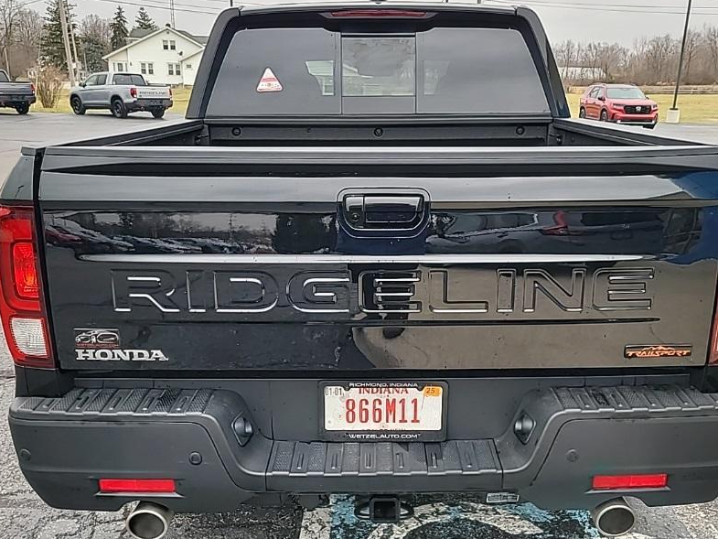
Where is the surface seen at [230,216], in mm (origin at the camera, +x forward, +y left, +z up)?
(2090, 374, 153)

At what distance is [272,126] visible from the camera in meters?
3.82

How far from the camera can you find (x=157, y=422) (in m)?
2.12

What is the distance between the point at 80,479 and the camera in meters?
2.20

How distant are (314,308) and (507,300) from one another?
0.58 metres

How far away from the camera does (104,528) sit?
306 centimetres

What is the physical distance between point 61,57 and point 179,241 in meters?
83.3

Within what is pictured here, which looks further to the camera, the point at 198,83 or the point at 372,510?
the point at 198,83

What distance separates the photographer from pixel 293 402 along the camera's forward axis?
2290mm

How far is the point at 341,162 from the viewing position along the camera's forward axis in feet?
6.91

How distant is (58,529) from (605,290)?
2.46 metres

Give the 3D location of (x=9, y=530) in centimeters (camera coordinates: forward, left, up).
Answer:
(304, 150, -112)

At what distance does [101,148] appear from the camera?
2113 millimetres

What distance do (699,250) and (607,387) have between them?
19.8 inches

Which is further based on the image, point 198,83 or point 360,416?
point 198,83

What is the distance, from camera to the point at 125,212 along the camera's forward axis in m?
2.08

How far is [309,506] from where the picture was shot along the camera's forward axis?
237 centimetres

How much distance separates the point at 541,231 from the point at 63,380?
5.04 ft

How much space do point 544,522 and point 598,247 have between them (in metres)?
1.55

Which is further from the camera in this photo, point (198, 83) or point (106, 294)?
point (198, 83)

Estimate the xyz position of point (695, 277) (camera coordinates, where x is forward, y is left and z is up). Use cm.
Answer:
(213, -101, -3)
